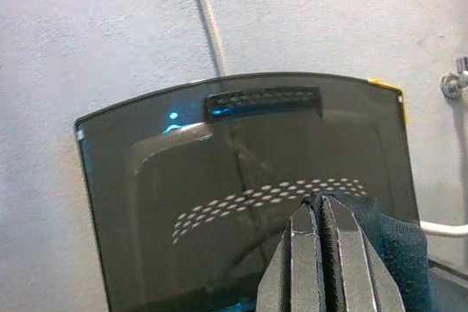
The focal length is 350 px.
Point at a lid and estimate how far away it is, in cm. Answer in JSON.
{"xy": [201, 169], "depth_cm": 42.2}
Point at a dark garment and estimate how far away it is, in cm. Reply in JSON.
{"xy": [398, 242], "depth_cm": 10.3}
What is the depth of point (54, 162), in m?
0.496
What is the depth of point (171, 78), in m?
0.556
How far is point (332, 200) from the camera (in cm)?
9.9
